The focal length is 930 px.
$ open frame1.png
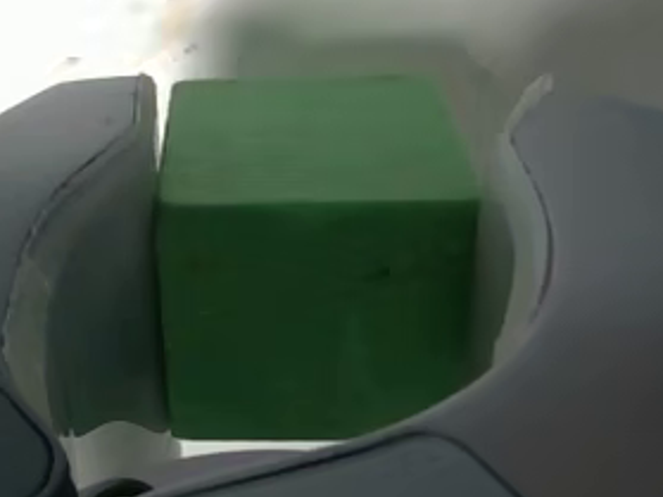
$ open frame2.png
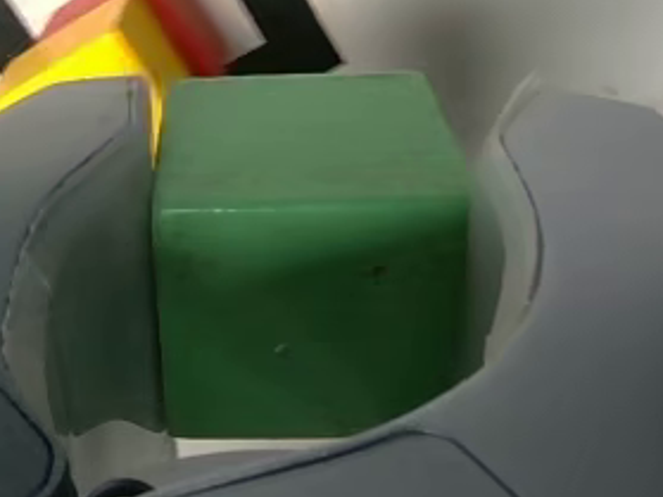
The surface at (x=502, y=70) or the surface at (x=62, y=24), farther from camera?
The surface at (x=502, y=70)

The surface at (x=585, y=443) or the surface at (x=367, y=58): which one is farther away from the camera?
The surface at (x=367, y=58)

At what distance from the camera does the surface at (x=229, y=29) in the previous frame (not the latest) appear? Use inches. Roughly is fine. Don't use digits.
Seven inches

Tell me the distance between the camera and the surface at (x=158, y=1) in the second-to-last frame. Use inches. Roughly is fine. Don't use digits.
Seven inches

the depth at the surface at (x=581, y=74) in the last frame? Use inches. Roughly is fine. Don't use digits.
Twelve inches

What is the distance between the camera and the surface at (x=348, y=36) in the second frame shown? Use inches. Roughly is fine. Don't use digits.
Eleven inches

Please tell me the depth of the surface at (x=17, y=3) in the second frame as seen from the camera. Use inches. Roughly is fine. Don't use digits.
Eleven inches

